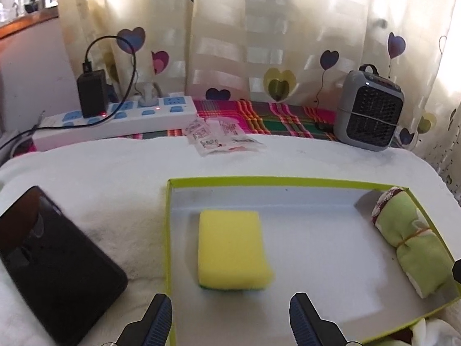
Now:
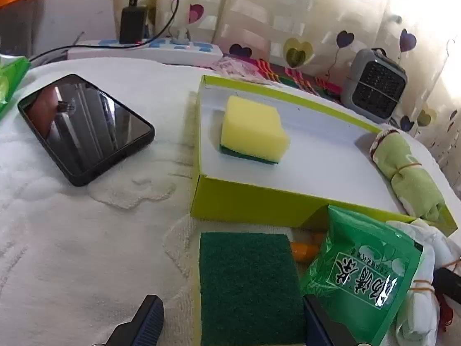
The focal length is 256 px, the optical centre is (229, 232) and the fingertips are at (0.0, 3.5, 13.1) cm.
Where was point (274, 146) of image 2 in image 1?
[256, 281]
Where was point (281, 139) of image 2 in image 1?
[265, 274]
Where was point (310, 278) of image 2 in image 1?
out of view
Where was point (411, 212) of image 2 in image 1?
[418, 290]
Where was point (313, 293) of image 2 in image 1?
out of view
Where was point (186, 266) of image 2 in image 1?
out of view
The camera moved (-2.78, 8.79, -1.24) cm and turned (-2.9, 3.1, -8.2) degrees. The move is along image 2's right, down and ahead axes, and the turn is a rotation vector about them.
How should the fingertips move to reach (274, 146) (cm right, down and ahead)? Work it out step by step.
Match in image 1: (256, 281)
Lens distortion: small
Without the rotation = (256, 281) rotated by (2.9, -3.1, 8.2) degrees = (236, 270)
Parallax in y = 270 - 146 = 124 px
Pixels from centre = 270 - 232 = 38 px
Depth = (focal length * move down - pixels from centre * move ahead) / parallax = (256 * 8.79 - 38 * (-1.24)) / 124 = (2250.24 - (-47.12)) / 124 = 2297.36 / 124 = 18.5 cm
Right of the camera: about 3.4 cm
Down from the camera: about -6.6 cm
From the fingertips = (right, down, depth) - fingertips = (3.4, -6.6, 18.5) - (0.0, 3.5, 13.1) = (3.4, -10.1, 5.4) cm
Between the fingers? no
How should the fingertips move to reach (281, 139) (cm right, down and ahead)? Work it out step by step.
Match in image 1: (265, 274)
Lens distortion: small
Without the rotation = (265, 274) rotated by (2.9, -3.1, 8.2) degrees = (245, 264)
Parallax in y = 264 - 139 = 125 px
Pixels from centre = 264 - 232 = 32 px
Depth = (focal length * move down - pixels from centre * move ahead) / parallax = (256 * 8.79 - 32 * (-1.24)) / 125 = (2250.24 - (-39.68)) / 125 = 2289.92 / 125 = 18.3 cm
Right of the camera: about 4.0 cm
Down from the camera: about -7.1 cm
From the fingertips = (right, down, depth) - fingertips = (4.0, -7.1, 18.3) - (0.0, 3.5, 13.1) = (4.0, -10.6, 5.2) cm
Between the fingers? no
